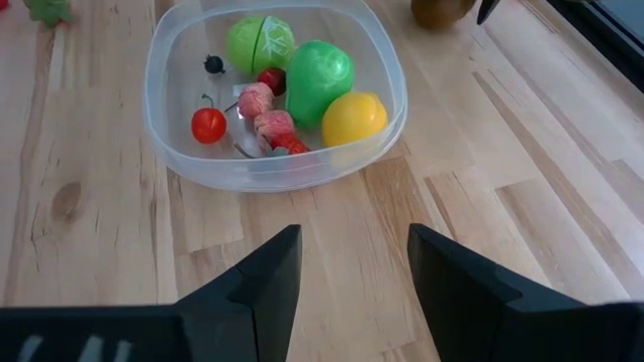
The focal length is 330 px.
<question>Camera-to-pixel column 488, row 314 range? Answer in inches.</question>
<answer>Around 2.5 inches.</answer>
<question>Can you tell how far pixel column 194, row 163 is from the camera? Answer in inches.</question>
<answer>Around 7.1 inches.</answer>
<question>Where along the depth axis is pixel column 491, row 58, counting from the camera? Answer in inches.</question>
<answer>Around 12.2 inches.</answer>
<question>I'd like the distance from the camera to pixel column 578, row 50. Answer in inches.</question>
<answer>Around 12.7 inches.</answer>
